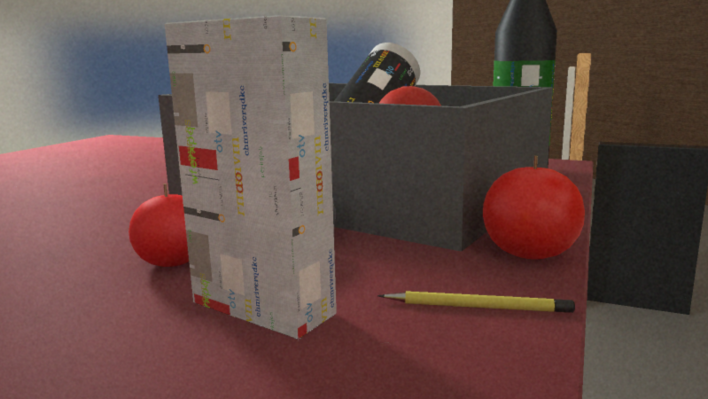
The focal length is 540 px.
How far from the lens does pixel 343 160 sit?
50.5 centimetres

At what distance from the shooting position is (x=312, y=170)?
12.33 inches

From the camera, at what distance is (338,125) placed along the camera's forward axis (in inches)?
19.63

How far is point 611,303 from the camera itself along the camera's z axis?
2271 mm

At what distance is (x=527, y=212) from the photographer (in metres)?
0.401

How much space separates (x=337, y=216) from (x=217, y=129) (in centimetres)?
22.0

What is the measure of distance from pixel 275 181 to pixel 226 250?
67 mm

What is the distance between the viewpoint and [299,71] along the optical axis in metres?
0.293

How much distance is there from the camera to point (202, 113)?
326 mm

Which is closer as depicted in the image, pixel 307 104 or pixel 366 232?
pixel 307 104

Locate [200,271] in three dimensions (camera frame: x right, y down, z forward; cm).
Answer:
(-10.1, 4.8, 36.2)

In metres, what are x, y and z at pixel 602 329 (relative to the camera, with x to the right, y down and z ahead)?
(0.953, 0.497, 2.070)

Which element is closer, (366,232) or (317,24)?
(317,24)

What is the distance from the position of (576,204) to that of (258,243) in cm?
24.0

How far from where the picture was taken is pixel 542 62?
66.3 centimetres

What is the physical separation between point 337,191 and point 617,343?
5.996 feet

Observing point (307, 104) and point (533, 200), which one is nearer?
point (307, 104)

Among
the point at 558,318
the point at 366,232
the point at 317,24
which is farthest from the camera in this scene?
the point at 366,232

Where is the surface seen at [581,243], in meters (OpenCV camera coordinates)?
(0.198, 0.038, 0.469)

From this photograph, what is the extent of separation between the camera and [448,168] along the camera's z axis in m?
0.446

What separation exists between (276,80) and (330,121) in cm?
21.6

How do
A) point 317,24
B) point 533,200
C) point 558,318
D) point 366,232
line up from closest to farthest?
1. point 317,24
2. point 558,318
3. point 533,200
4. point 366,232

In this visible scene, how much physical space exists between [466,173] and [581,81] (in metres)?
1.746
